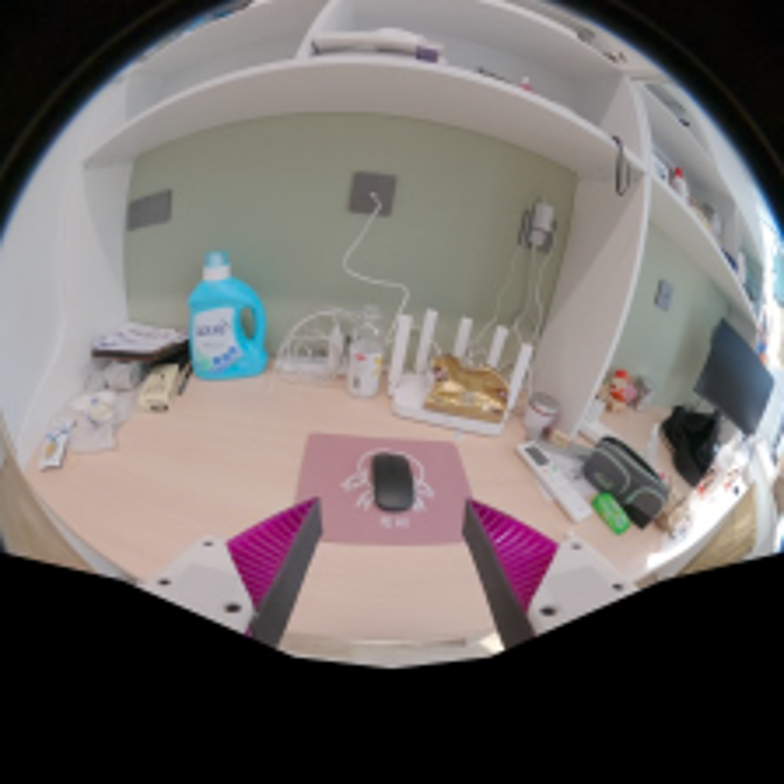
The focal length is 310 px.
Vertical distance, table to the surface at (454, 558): 0 millimetres.
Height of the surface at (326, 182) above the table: 426 millimetres.
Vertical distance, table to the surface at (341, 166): 464 millimetres.
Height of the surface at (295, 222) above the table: 332 millimetres.
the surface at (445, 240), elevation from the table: 330 millimetres.
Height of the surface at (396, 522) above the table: 0 millimetres.
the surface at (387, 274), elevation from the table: 234 millimetres.
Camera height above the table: 351 millimetres.
